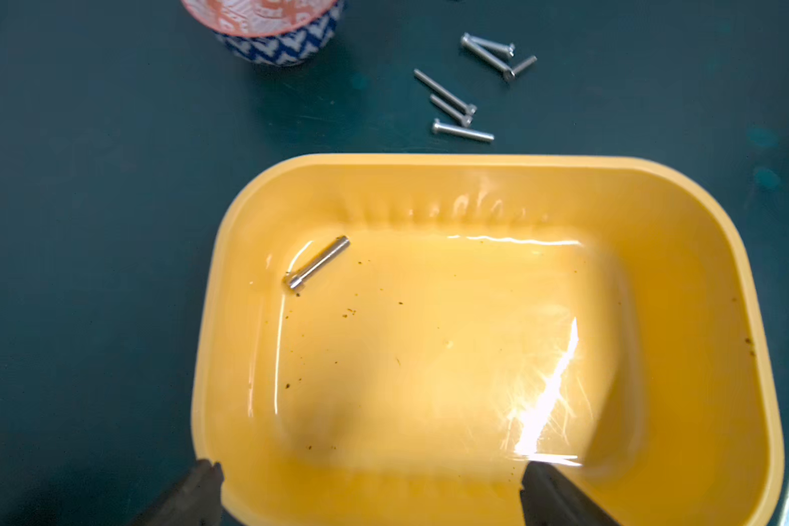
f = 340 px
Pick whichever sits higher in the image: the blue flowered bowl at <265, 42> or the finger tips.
the blue flowered bowl at <265, 42>
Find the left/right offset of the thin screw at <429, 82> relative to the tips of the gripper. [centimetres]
right 4.2 centimetres
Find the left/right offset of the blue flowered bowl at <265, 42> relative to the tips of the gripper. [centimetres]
left 6.6 centimetres
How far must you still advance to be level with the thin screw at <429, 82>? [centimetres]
22.6 centimetres
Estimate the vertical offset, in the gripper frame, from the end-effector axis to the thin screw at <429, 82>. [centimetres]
up 10.5 centimetres
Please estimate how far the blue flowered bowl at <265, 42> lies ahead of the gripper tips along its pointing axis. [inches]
7.4 inches
